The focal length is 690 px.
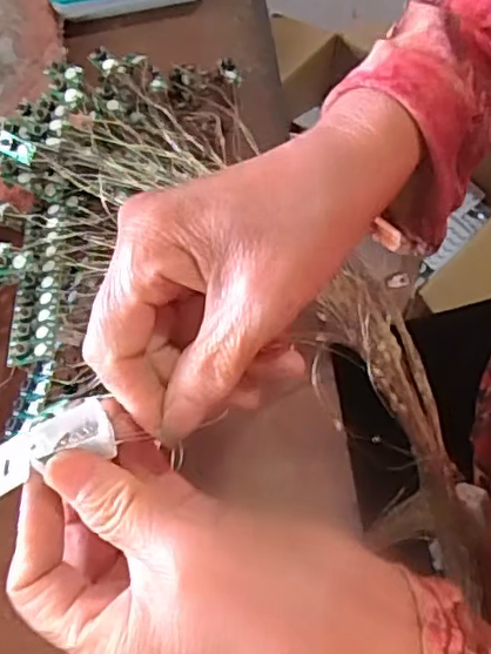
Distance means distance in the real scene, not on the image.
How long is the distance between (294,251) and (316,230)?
11 mm

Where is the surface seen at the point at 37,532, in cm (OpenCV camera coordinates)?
(-6.8, 6.6, 22.2)

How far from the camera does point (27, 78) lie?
15.64 inches

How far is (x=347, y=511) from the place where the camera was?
0.305 m

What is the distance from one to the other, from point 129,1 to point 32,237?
17.8 cm

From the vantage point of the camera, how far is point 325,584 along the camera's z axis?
0.695 feet

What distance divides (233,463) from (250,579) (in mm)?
112

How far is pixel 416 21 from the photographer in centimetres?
26.1

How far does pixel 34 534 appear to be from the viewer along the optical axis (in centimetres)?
22.1

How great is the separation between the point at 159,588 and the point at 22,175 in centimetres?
21.1

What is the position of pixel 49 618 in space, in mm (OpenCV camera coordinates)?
(-62, 91, 218)

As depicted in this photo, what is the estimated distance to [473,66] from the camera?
0.257m

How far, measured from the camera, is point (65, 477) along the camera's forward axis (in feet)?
0.703

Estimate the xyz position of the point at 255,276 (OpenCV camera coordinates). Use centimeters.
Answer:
(0.3, -1.6, 21.2)

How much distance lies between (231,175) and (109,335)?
65mm

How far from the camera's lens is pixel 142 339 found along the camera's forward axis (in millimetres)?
219

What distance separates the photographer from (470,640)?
0.216 meters

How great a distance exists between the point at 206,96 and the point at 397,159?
0.577 feet
